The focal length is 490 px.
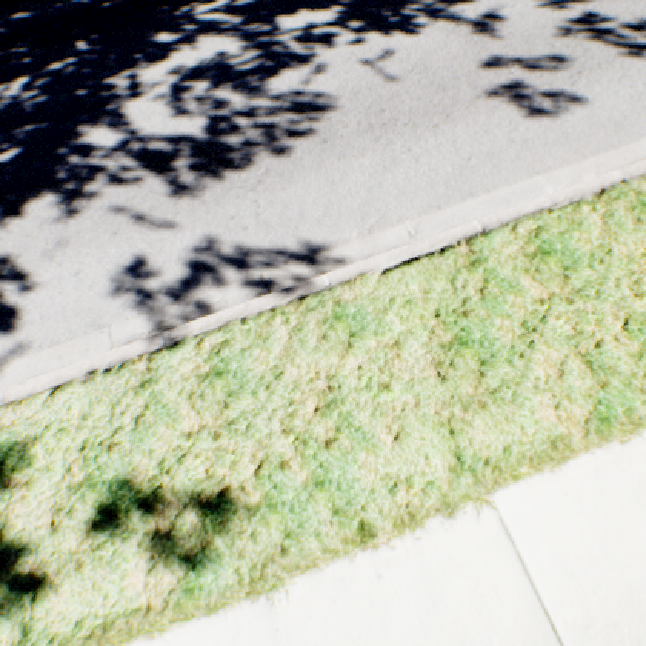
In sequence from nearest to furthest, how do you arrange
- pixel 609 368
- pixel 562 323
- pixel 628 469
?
pixel 628 469, pixel 609 368, pixel 562 323

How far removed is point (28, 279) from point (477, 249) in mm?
4130

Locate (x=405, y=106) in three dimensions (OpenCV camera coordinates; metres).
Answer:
(0.93, -2.37, 5.39)

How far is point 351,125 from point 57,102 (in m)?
4.12

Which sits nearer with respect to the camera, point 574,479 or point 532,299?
point 574,479

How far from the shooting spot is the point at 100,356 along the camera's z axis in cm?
406

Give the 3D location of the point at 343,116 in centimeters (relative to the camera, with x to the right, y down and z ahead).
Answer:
(26, -229, 552)

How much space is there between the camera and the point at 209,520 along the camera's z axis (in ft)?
10.1

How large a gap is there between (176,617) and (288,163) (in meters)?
4.10

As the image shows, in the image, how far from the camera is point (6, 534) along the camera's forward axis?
132 inches

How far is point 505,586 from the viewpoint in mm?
2509

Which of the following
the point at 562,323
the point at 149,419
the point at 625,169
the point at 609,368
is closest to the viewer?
the point at 609,368

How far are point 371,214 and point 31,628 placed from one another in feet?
12.5

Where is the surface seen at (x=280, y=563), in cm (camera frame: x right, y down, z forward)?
(-23, 139, 284)

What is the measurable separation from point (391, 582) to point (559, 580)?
0.90m

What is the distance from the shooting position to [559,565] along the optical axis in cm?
250

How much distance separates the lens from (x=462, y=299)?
363 centimetres

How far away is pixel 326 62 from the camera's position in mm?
6257

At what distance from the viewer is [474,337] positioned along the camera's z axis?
3.42 m

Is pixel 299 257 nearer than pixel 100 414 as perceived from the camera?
No

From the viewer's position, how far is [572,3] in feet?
19.7

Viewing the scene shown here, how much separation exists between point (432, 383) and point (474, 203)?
194cm

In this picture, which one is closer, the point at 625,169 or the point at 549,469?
the point at 549,469
